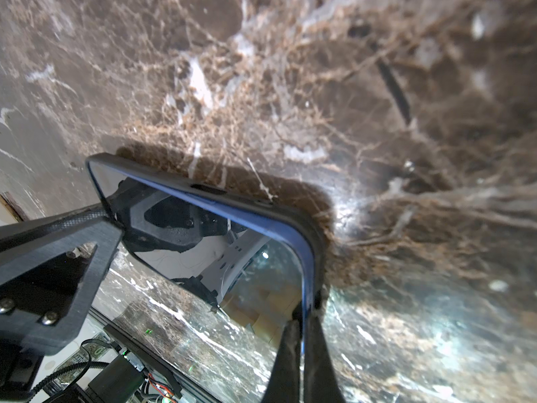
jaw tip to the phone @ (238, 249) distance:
1.7 in
